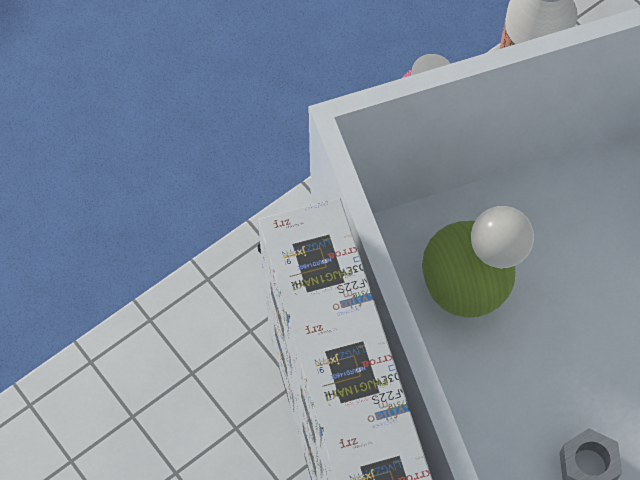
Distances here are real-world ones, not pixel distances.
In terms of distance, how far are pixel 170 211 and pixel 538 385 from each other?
3.604 ft

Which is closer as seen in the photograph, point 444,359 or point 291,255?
point 291,255

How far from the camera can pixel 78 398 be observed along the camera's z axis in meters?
1.045

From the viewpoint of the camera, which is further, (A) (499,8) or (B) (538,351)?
(A) (499,8)

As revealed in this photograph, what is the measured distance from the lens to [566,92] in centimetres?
103.0

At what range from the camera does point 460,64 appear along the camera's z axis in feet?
3.162

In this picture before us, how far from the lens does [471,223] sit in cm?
103.1

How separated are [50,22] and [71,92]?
0.433ft

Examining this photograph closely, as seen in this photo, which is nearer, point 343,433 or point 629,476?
point 343,433

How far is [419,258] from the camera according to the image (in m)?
1.086

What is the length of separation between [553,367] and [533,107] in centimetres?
19.1

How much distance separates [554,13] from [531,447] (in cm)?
31.2

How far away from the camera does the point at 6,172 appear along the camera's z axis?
82.40 inches

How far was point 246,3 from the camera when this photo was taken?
221.6cm

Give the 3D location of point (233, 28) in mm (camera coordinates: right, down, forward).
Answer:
(-133, -325, 2197)

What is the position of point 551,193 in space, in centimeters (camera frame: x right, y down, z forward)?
(18.0, -3.6, 110.9)

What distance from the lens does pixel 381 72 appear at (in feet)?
7.092
